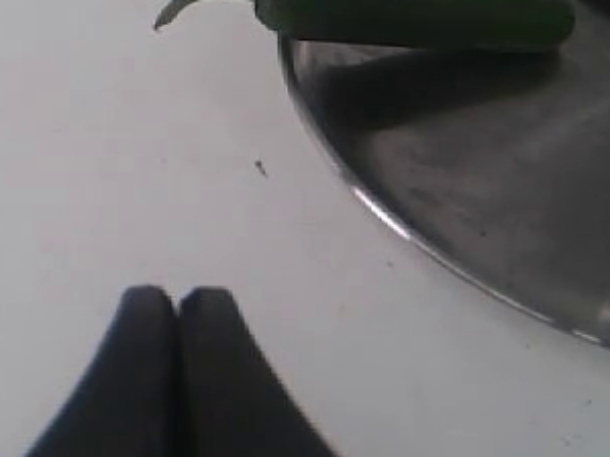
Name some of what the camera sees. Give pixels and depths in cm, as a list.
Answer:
- pepper (413, 9): 32.5 cm
- plate (533, 198): 30.7 cm

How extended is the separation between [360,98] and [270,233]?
0.219 ft

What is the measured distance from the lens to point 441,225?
29.6 centimetres

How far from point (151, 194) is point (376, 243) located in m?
0.065

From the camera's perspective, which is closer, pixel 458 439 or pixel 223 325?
pixel 223 325

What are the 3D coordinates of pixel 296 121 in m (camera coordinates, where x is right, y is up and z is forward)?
(-0.002, 0.034, 0.321)

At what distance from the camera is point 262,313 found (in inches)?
10.53

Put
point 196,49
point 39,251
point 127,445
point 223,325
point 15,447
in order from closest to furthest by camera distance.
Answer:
point 127,445 < point 223,325 < point 15,447 < point 39,251 < point 196,49

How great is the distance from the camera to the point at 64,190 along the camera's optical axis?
0.290m

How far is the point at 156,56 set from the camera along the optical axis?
338mm

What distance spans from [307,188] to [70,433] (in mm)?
218

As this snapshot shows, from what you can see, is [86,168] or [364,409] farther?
[86,168]

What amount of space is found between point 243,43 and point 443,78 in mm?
68

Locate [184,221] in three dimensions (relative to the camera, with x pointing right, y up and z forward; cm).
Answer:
(-3.4, 0.2, 28.6)

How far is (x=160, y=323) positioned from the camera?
105 mm

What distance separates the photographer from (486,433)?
0.251m

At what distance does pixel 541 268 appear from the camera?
289mm

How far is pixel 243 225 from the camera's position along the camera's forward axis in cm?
28.8
